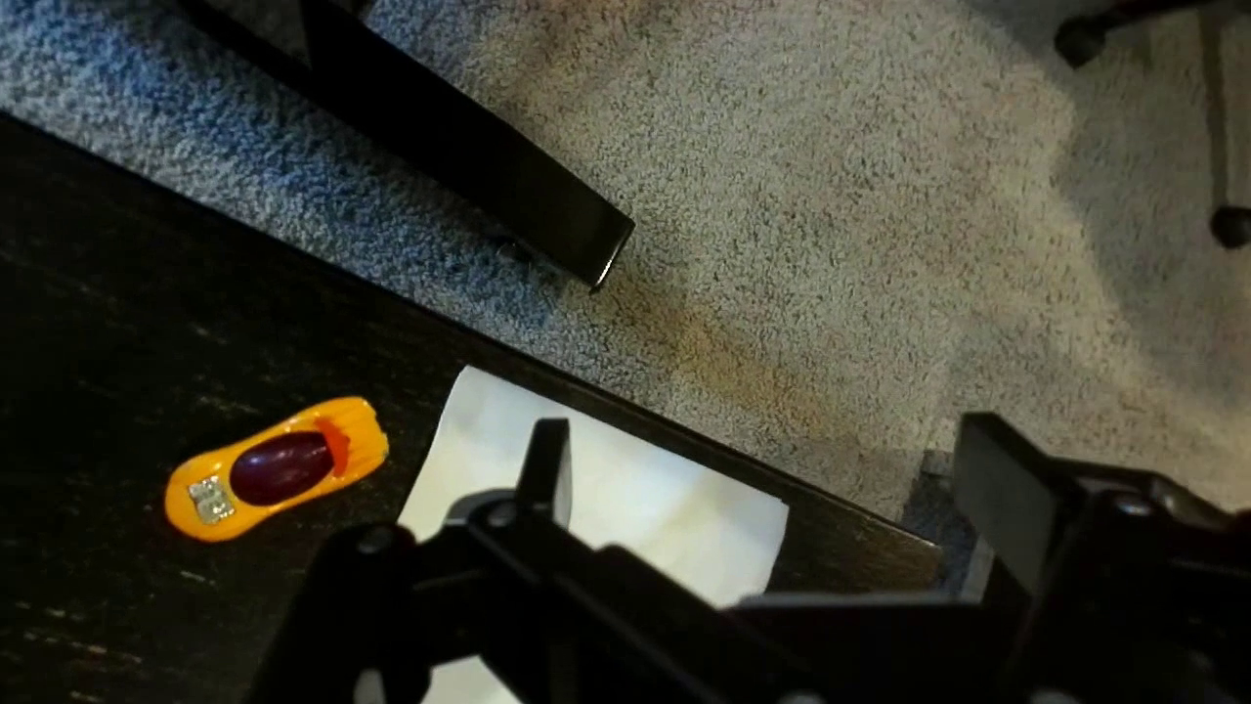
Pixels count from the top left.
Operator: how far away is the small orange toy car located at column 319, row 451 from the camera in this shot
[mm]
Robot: 250 millimetres.
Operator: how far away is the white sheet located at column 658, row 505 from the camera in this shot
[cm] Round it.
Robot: 31 centimetres.
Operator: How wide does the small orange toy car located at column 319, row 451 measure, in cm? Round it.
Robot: 3 centimetres.
